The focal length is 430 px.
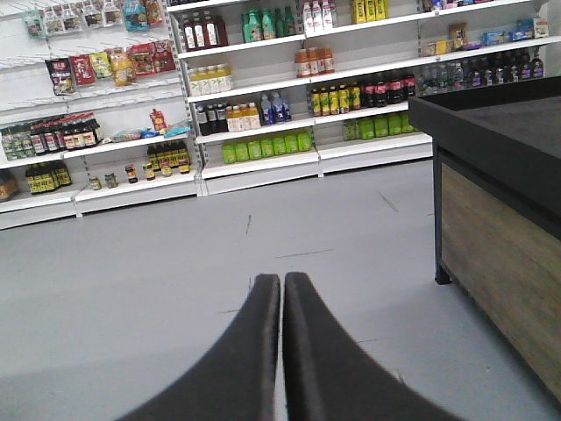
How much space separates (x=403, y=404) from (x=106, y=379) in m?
1.695

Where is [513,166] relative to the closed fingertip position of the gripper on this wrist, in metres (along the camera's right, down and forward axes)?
(0.524, -0.102, 0.850)

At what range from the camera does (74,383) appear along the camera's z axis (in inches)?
60.20

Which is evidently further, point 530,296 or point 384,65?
point 384,65

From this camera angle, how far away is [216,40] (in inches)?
117.31

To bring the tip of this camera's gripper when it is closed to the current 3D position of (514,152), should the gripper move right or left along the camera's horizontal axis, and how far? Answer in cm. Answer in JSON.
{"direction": "right", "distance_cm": 51.8}

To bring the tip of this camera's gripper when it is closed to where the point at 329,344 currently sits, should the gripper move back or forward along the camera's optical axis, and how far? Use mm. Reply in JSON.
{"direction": "back", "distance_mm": 39}

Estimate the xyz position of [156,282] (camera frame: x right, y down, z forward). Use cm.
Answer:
(-58.9, 41.1, 211.5)

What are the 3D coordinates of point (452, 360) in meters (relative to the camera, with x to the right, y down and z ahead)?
(0.547, 0.506, 1.368)

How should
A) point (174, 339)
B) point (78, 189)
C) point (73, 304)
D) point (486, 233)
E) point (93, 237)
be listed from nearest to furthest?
point (486, 233), point (174, 339), point (73, 304), point (93, 237), point (78, 189)

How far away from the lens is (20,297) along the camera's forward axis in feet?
7.172

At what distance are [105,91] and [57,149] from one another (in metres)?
0.559

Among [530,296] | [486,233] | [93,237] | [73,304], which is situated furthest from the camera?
[93,237]

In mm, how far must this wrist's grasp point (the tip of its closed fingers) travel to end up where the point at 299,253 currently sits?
2071

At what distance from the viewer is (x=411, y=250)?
2031mm

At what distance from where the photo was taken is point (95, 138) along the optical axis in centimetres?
323.3

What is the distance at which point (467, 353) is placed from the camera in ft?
4.532

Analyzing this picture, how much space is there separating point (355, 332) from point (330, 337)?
155.6cm

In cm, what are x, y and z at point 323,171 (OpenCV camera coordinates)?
(34.4, -20.1, 323.7)

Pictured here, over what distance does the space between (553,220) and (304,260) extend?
1306 mm

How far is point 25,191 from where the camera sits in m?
3.524

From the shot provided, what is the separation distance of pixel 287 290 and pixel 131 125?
359.4 cm

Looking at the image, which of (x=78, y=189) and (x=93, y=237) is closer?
(x=93, y=237)

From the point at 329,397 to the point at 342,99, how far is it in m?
3.250

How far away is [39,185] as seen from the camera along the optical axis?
337.8 cm

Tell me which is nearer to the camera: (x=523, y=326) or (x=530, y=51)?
(x=523, y=326)

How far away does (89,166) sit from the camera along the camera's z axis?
351.0 centimetres
